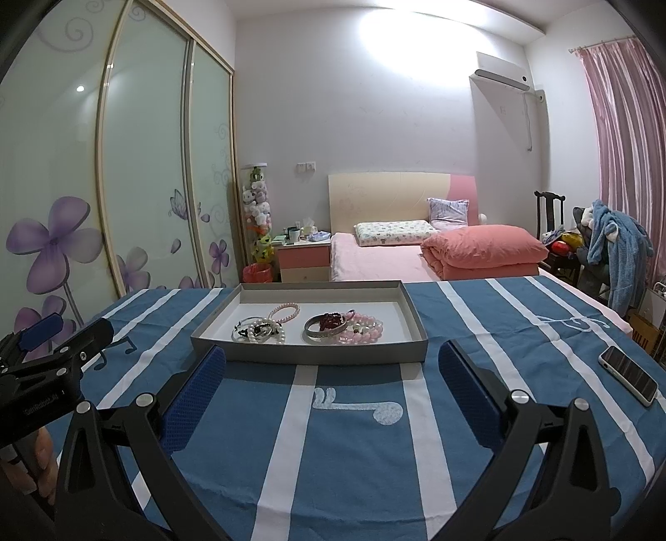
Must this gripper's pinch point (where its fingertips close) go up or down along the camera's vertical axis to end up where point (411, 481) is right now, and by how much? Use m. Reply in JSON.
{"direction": "down", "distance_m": 0.141}

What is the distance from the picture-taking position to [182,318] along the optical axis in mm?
443

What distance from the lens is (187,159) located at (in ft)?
4.53

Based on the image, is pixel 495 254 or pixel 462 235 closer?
pixel 495 254

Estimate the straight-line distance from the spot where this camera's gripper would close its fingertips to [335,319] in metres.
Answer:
0.27

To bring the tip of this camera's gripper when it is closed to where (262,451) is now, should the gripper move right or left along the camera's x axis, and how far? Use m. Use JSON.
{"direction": "left", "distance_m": 0.067}

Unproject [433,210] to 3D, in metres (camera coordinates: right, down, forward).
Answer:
(0.925, -0.546, 2.196)

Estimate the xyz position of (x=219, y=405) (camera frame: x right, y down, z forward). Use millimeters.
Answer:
(-129, 156, 245)

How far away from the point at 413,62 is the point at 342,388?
285.0 cm

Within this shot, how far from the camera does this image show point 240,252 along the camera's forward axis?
237.6 centimetres

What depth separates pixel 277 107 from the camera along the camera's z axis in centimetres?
205.0

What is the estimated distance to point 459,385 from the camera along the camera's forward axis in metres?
0.08

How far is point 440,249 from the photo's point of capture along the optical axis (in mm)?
1345

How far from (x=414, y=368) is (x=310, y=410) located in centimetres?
13.9

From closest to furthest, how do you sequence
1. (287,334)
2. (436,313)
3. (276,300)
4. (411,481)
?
(411,481), (287,334), (436,313), (276,300)

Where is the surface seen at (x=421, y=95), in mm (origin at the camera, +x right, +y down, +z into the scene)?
(868, -1708, 1986)

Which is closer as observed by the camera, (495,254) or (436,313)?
(436,313)

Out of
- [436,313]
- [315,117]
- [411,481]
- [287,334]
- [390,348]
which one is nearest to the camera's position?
[411,481]

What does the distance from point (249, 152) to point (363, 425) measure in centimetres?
248.7

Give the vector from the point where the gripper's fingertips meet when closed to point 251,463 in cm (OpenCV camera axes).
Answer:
(-7.5, 14.0, 4.7)

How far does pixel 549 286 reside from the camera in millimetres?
468

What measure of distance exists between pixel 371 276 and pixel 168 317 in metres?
1.13

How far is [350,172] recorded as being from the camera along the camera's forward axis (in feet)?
7.38

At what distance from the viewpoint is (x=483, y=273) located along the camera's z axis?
1.20 metres

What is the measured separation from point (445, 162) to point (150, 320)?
258.3 centimetres

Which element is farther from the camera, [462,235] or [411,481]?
[462,235]

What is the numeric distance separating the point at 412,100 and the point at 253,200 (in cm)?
179.6
